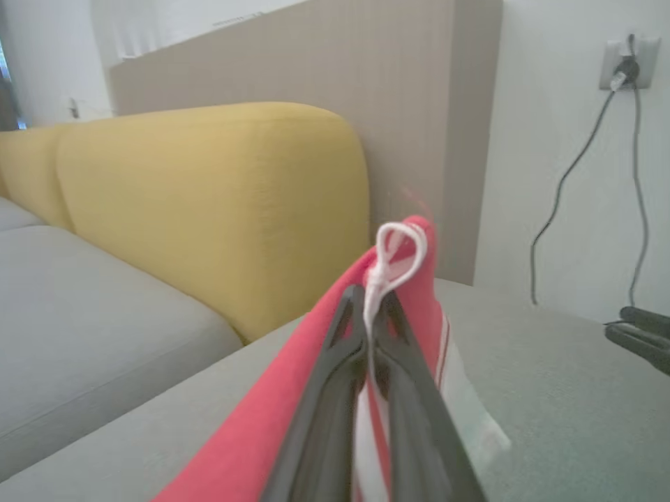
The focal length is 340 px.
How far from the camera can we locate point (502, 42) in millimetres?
691

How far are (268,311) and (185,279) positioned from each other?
0.241m

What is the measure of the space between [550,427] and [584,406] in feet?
0.183

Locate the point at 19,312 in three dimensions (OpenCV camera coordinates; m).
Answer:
(-0.520, 0.101, 0.584)

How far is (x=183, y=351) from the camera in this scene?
0.539 m

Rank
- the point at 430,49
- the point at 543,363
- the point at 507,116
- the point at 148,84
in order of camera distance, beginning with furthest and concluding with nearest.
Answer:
1. the point at 148,84
2. the point at 507,116
3. the point at 430,49
4. the point at 543,363

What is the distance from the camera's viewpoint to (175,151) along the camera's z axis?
2.214ft

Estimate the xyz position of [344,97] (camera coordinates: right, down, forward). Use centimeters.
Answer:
(2.1, -33.0, 74.8)

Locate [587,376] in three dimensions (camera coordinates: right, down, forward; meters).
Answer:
(0.289, 0.143, 0.353)

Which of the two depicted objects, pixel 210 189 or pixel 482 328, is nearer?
pixel 482 328

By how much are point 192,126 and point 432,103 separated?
0.445 m

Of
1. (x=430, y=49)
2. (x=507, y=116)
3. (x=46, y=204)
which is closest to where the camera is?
(x=430, y=49)

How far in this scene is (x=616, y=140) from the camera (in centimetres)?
59.3

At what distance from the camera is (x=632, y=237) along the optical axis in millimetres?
614

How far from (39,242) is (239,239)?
772 mm

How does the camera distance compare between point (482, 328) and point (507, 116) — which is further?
point (507, 116)

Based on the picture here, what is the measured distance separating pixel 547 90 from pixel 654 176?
0.261 metres

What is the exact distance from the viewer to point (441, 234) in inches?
27.18

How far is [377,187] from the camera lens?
2.477 feet

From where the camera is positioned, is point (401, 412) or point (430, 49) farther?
point (430, 49)

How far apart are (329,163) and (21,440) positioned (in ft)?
1.857

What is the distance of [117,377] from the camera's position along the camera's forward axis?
1.549ft

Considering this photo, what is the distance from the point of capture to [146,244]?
85.1 centimetres
